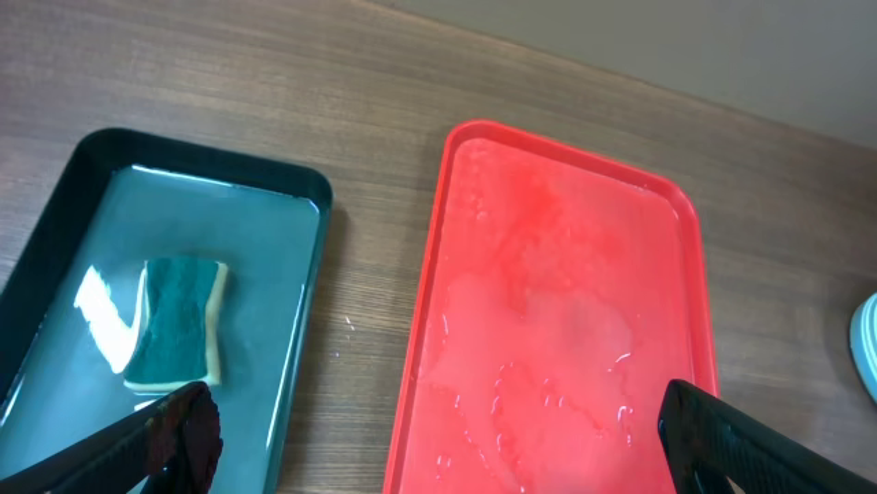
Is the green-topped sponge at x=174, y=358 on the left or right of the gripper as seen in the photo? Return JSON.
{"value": "left"}
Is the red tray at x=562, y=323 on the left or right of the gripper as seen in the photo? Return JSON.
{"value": "right"}
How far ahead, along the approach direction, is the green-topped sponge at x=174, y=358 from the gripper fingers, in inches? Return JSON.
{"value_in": 6.2}
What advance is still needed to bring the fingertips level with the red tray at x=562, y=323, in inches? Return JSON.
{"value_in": 10.6}
